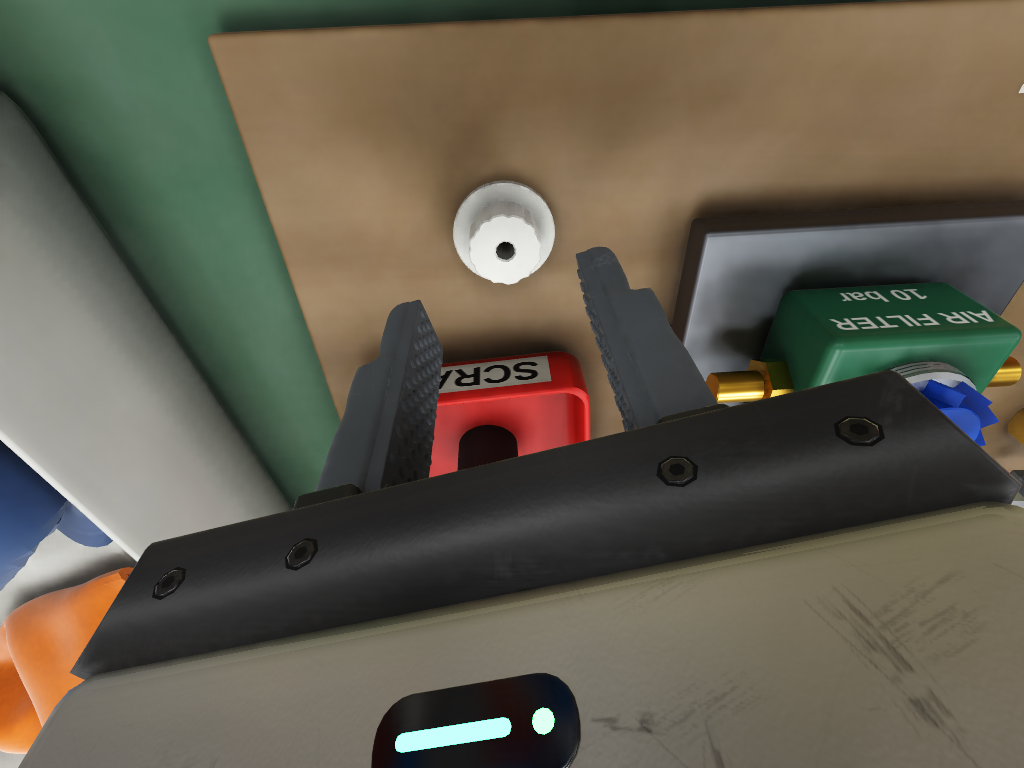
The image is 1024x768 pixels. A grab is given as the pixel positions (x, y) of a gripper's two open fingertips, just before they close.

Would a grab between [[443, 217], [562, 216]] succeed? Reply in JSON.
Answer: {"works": true}

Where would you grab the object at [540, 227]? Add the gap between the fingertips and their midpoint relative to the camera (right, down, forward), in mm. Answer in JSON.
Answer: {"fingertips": [[438, 225], [567, 232]], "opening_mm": 48, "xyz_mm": [-3, -57, 181]}

